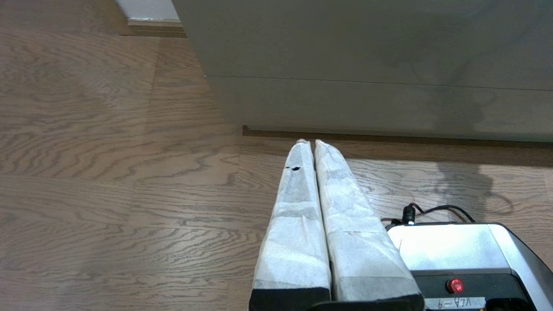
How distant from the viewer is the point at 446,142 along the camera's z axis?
37.53 inches

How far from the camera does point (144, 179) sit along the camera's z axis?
974 mm

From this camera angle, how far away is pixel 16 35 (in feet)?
3.793

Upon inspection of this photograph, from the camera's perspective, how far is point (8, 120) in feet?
3.457

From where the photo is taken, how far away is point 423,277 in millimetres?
617

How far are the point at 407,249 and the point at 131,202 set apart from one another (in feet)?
2.528

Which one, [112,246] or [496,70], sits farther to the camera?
[112,246]

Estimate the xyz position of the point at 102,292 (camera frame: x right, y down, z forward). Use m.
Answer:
(-0.483, 0.380, 0.874)

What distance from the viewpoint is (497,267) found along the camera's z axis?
616 millimetres

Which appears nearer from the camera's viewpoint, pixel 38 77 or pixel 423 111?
pixel 423 111

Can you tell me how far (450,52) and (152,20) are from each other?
3.192 feet

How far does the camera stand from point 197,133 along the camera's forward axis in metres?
1.017

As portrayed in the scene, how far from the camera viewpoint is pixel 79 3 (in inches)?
47.15

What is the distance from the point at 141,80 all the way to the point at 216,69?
22.52 inches

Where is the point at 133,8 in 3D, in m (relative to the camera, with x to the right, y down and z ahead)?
(-0.476, -0.491, 1.084)

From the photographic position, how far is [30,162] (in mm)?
1007

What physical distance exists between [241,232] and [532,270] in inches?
27.05

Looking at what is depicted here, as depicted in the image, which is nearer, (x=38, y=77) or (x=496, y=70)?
(x=496, y=70)

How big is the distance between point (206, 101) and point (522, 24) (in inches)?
32.59

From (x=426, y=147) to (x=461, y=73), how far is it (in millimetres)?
395

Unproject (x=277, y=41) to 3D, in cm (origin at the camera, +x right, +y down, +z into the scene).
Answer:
(0.2, -19.0, 53.7)
